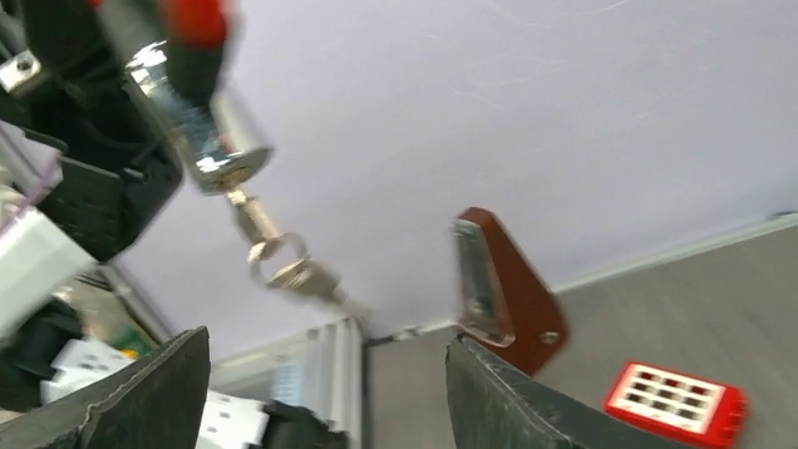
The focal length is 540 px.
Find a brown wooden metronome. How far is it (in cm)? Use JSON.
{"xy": [512, 317], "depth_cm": 57.9}
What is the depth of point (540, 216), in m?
0.716
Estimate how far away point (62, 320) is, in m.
0.499
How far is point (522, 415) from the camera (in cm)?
9.0
